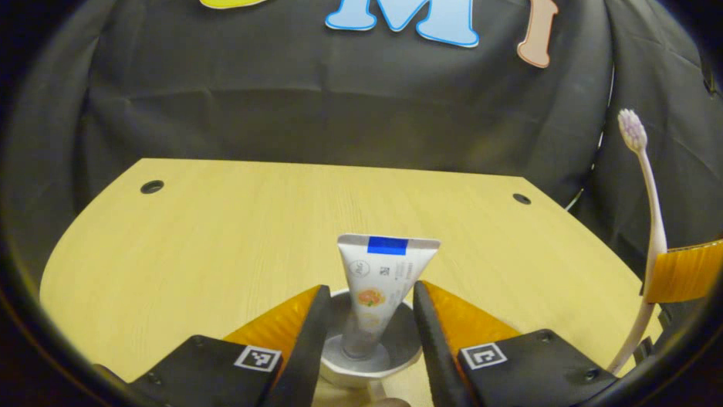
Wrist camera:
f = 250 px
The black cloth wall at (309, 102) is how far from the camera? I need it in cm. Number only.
55.0
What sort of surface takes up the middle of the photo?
It is a light, wood-coloured tabletop with rounded sides.
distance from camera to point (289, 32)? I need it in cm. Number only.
43.8
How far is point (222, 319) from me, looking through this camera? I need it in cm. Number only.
21.0
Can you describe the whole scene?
A gripper with black and orange jaws is around a white tube that stands in a light-coloured cup, in front of a pale wooden table. On the right, a toothbrush is held upright by another orange gripper finger. Dark cloth hangs behind the table, with colourful letter cutouts along the top.
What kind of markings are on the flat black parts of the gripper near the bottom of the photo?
Each side has a square black-and-white marker on it.
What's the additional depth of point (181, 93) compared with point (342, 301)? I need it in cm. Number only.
31.7
